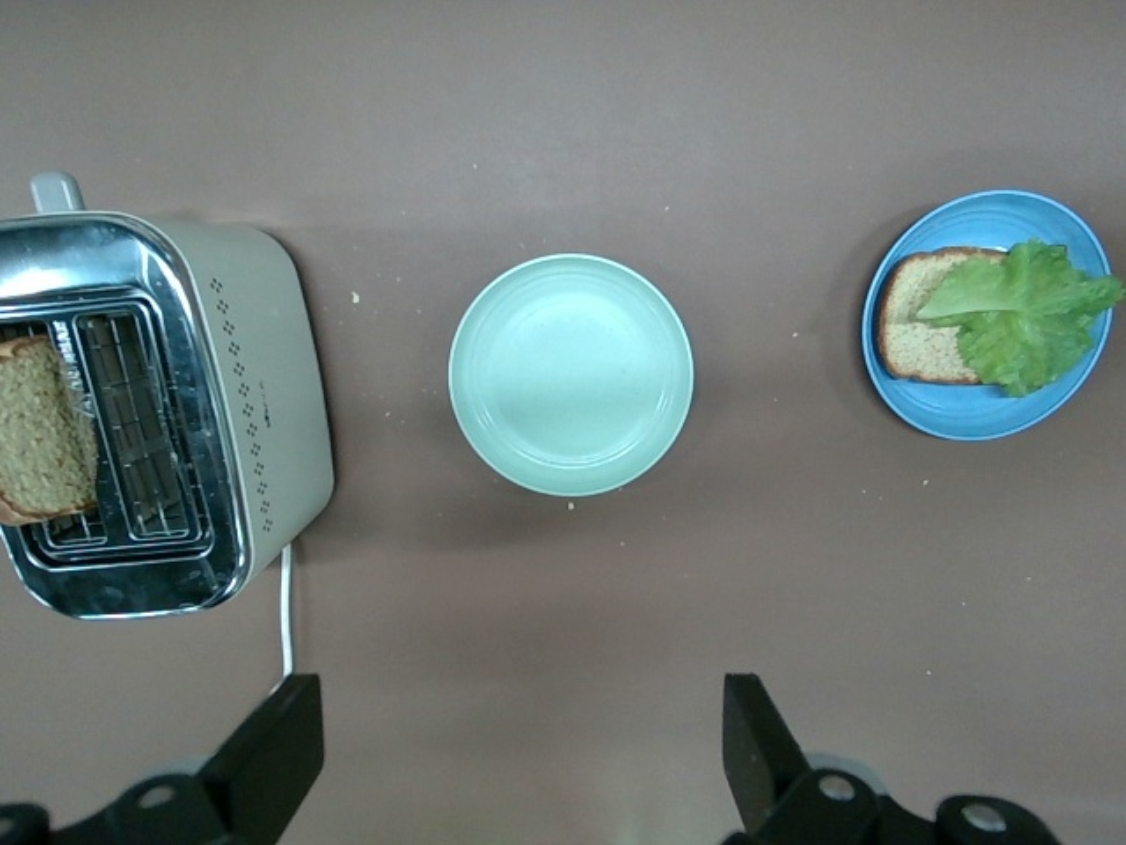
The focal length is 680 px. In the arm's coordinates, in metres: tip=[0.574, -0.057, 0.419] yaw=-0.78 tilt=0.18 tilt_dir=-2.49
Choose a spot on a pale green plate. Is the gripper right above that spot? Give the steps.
Pale green plate: pixel (570, 374)
Where the gripper would land: (568, 370)
Gap right in the picture ≈ 0.003 m
Gap up in the picture ≈ -0.003 m
Picture right, in the arm's axes = (cos(yaw), sin(yaw)) = (cos(-0.78), sin(-0.78)) = (0.711, -0.703)
Picture up, in the arm's axes = (-sin(yaw), cos(yaw)) = (0.703, 0.711)
Move = gap right × picture right + gap up × picture up = 0.003 × (0.711, -0.703) + (-0.003) × (0.703, 0.711) = (0.000, -0.004) m
Goal = tip + move = (0.574, -0.057) + (0.000, -0.004) = (0.574, -0.061) m
Length of the move = √(0.000² + (-0.004)²) = 0.004 m
Lined up (within 0.02 m)? 0.004 < 0.02, so yes
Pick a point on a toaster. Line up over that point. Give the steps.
Toaster: pixel (264, 388)
Where the gripper would land: (568, 370)
Gap right in the picture ≈ -0.203 m
Gap up in the picture ≈ 0.013 m, ignoring height (the point only appears below the landing spot because of the viewpoint)
Picture right, in the arm's axes = (cos(yaw), sin(yaw)) = (cos(-0.78), sin(-0.78)) = (0.711, -0.703)
Picture up, in the arm's axes = (-sin(yaw), cos(yaw)) = (0.703, 0.711)
Move = gap right × picture right + gap up × picture up = -0.203 × (0.711, -0.703) + 0.013 × (0.703, 0.711) = (-0.135, 0.152) m
Goal = tip + move = (0.574, -0.057) + (-0.135, 0.152) = (0.439, 0.095) m
Length of the move = √((-0.135)² + 0.152²) = 0.203 m
Lined up already (within 0.02 m)? 0.203 ≥ 0.02, so no
